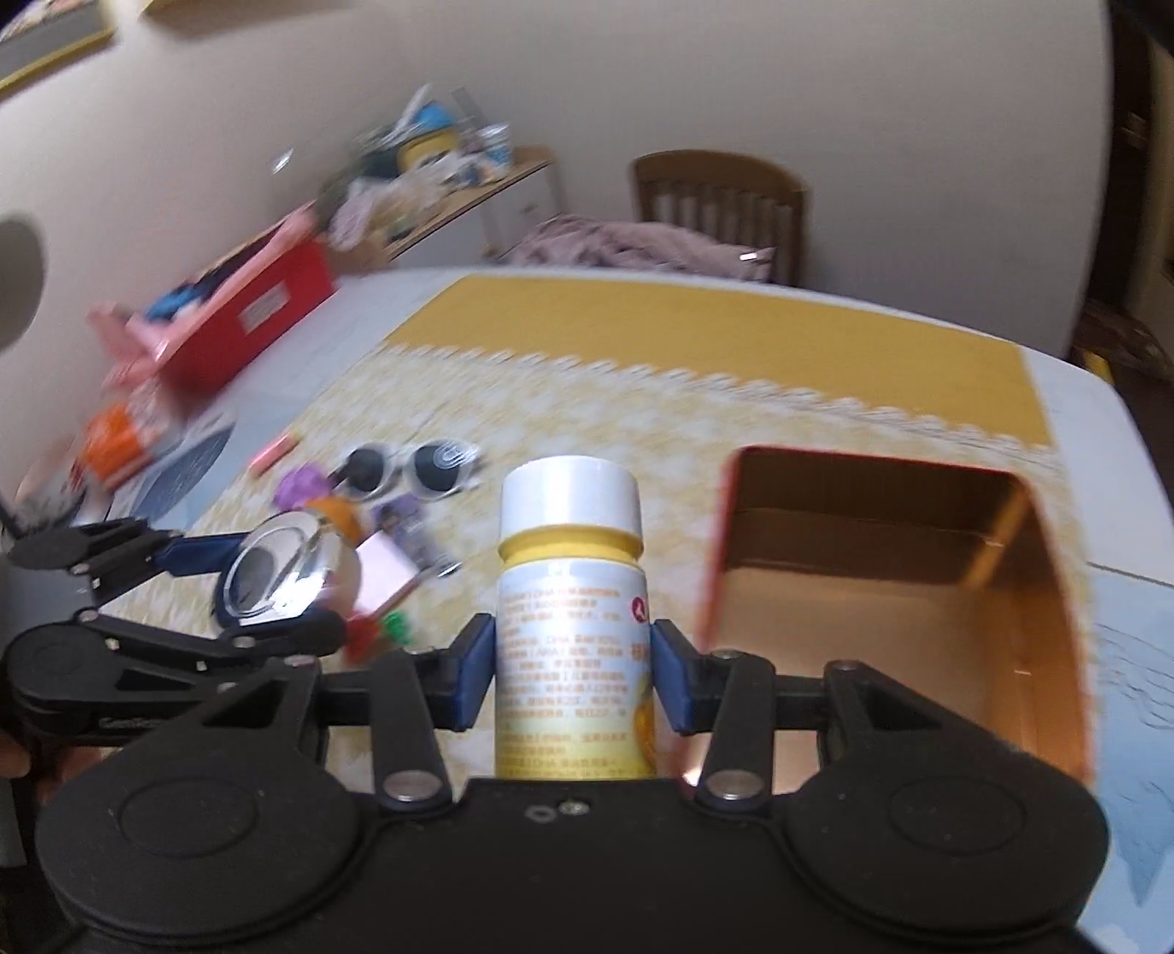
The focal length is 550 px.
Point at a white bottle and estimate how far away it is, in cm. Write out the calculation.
Pixel: (569, 544)
Endpoints: (497, 619), (648, 616)
Apparent span = √((648 − 497)² + (619 − 616)²) = 151 px
Real span ≈ 3.8 cm
Distance from the camera = focal length × real span / apparent span = 550 × 3.8 / 151 = 13.8 cm
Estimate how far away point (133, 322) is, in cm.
48.4
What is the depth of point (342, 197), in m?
0.848
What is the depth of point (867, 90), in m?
0.734
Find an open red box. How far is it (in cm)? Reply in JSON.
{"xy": [874, 467], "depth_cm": 26.5}
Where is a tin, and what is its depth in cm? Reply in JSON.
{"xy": [274, 574], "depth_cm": 20.4}
